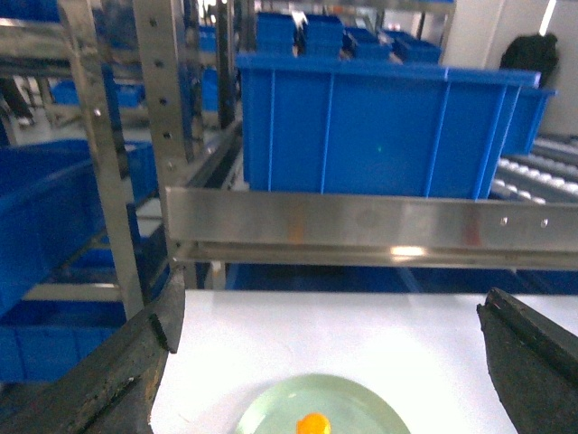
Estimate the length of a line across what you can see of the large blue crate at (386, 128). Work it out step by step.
True span ≈ 31.9 cm
Edge pixels: (244, 121), (505, 135)
Span in the image = √((505 − 244)² + (135 − 121)²) = 261 px
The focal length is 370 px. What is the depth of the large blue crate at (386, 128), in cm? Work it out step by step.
Distance from the camera = focal length × true span / span in the image = 370 × 31.9 / 261 = 45.2 cm
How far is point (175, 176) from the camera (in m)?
0.514
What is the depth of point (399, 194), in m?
0.469
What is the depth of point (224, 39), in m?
0.943
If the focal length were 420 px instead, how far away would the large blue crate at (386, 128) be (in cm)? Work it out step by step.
Distance from the camera = focal length × true span / span in the image = 420 × 31.9 / 261 = 51.3 cm
